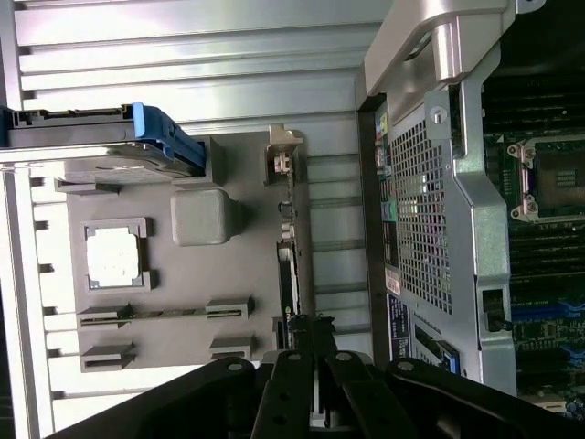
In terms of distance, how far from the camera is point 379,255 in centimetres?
31.8

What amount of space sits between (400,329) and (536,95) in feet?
0.781

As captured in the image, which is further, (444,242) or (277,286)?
(277,286)

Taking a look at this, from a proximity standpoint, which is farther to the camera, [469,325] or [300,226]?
[300,226]

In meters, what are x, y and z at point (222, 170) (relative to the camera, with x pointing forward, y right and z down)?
(0.317, -0.061, -0.047)

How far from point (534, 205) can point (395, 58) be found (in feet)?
0.649

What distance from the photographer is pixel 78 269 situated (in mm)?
325

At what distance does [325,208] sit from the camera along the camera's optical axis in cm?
33.4

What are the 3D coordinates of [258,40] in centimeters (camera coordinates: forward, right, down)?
(32.8, -3.1, -16.8)

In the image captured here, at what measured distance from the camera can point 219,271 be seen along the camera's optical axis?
327 millimetres

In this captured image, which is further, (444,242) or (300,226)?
(300,226)

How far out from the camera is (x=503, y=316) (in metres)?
0.167

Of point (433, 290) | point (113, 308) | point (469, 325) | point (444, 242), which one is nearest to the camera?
point (469, 325)

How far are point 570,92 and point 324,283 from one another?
10.83 inches

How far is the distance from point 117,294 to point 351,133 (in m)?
0.259

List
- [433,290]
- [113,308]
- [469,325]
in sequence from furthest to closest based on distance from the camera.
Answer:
[113,308] > [433,290] > [469,325]

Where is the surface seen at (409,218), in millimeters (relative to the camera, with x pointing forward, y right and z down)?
(252, 83, -4)

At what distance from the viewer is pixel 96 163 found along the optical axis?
0.654 ft

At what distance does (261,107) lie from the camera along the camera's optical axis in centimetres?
33.1

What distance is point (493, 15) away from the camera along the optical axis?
16.5 centimetres

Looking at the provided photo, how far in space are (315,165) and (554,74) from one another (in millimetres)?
223

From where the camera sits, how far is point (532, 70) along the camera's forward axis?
1.011ft

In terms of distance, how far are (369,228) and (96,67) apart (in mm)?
291
